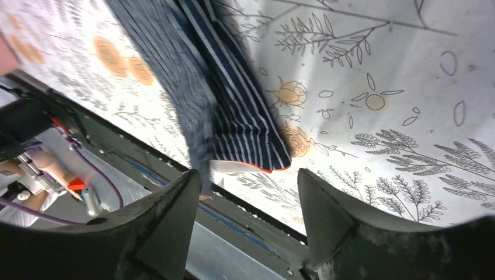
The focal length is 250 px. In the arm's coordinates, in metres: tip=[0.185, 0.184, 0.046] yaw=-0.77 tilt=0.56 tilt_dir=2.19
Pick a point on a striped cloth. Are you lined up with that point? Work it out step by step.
Striped cloth: at (190, 51)
Where the gripper would land: (281, 132)
Gap right in the image ≈ -0.064 m
Gap up in the image ≈ 0.048 m
Image right, in the arm's axes = (cos(yaw), sin(yaw)) = (cos(-0.77), sin(-0.77)) = (0.718, -0.696)
Image up, in the arm's axes = (-sin(yaw), cos(yaw)) = (0.696, 0.718)
Move = gap right × image right + gap up × image up = -0.064 × (0.718, -0.696) + 0.048 × (0.696, 0.718) = (-0.013, 0.079) m
New position = tip + move = (0.185, 0.184) + (-0.013, 0.079) = (0.172, 0.263) m
Length of the move = √((-0.013)² + 0.079²) = 0.080 m
Lined up (within 0.02 m)? 0.080 ≥ 0.02, so no
